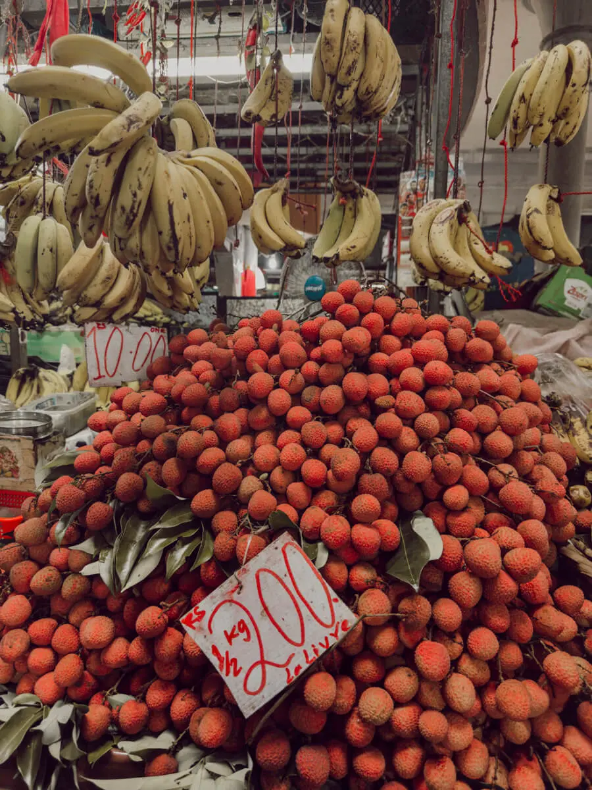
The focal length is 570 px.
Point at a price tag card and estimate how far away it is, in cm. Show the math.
Position in the image: (268, 623)
Edges: (223, 678), (315, 569)
Apparent size = sqrt((315 - 223)**2 + (678 - 569)**2) = 143 px
True size ~ 13.4 cm
Depth = focal length * true size / apparent size = 570 * 13.4 / 143 = 53.4 cm
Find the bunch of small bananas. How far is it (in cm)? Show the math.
Position in the image: (154, 197)
Edges: (68, 178), (241, 214)
Apparent size = sqrt((241 - 68)**2 + (214 - 178)**2) = 177 px
True size ~ 18.5 cm
Depth = focal length * true size / apparent size = 570 * 18.5 / 177 = 59.6 cm
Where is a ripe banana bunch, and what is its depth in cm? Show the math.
Position in the image: (453, 245)
Edges: (418, 212), (489, 281)
Apparent size = sqrt((489 - 418)**2 + (281 - 212)**2) = 99 px
True size ~ 14.7 cm
Depth = focal length * true size / apparent size = 570 * 14.7 / 99 = 84.6 cm
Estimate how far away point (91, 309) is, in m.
0.945
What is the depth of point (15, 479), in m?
0.964
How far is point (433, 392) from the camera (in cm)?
61.3
